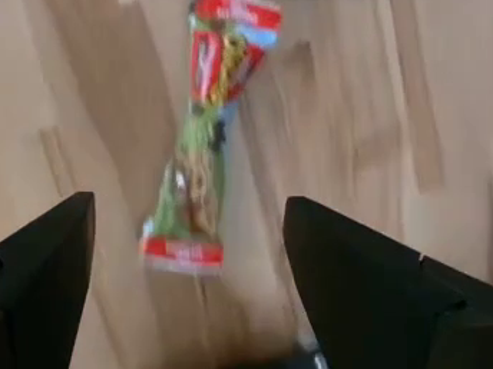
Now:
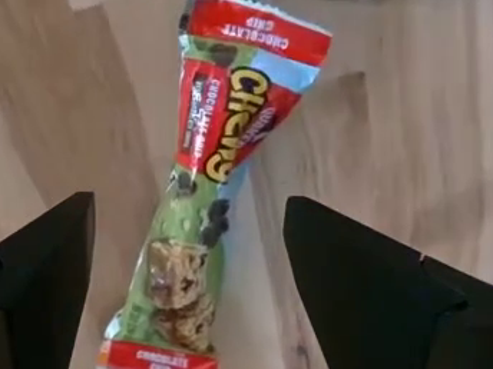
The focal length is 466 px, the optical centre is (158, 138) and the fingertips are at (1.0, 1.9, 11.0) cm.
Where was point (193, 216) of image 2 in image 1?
[203, 131]
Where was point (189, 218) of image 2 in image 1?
[200, 132]
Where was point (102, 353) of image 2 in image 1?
[141, 245]
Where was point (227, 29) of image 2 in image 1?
[218, 10]
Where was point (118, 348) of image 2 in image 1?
[152, 240]
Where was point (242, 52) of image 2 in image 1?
[229, 25]
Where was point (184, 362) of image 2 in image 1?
[199, 249]
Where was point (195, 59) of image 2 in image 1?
[200, 29]
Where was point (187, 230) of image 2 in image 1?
[199, 142]
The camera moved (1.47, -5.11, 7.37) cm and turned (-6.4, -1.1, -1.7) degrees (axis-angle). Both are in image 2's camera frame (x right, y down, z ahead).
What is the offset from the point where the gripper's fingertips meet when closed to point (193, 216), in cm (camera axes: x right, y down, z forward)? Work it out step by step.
Match in image 1: (203, 131)
Lens distortion: small
Without the rotation = (203, 131) rotated by (6.4, 1.1, 1.7) degrees = (213, 80)
Parallax in y = 80 − 216 = -136 px
Pixels from centre = 80 − 138 = -58 px
Depth = (focal length × move down − pixels from centre × move ahead) / parallax = (466 × (-5.11) − (-58) × 7.37) / (-136) = (-2381.26 − (-427.46)) / (-136) = -1953.8 / (-136) = 14.4 cm
Right of the camera = (x − centre x) × depth / focal length = (193 − 158) × 14.4 / 466 = 1.1 cm
Down from the camera = (y − centre y) × depth / focal length = (216 − 138) × 14.4 / 466 = 2.4 cm
Offset = (right, down, depth) − fingertips = (1.1, 2.4, 14.4) − (1.0, 1.9, 11.0) = (0.1, 0.5, 3.4) cm
If I closed now, would that point be between the fingertips? no
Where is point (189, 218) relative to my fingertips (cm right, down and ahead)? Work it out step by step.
Match in image 1: (200, 132)
Lens distortion: small
Without the rotation = (200, 132) rotated by (6.4, 1.1, 1.7) degrees = (210, 81)
Parallax in y = 81 − 218 = -137 px
Pixels from centre = 81 − 138 = -57 px
Depth = (focal length × move down − pixels from centre × move ahead) / parallax = (466 × (-5.11) − (-57) × 7.37) / (-137) = (-2381.26 − (-420.09)) / (-137) = -1961.17 / (-137) = 14.3 cm
Right of the camera = (x − centre x) × depth / focal length = (189 − 158) × 14.3 / 466 = 1.0 cm
Down from the camera = (y − centre y) × depth / focal length = (218 − 138) × 14.3 / 466 = 2.5 cm
Offset = (right, down, depth) − fingertips = (1.0, 2.5, 14.3) − (1.0, 1.9, 11.0) = (0.0, 0.6, 3.3) cm
If I closed now, would that point be between the fingertips? no
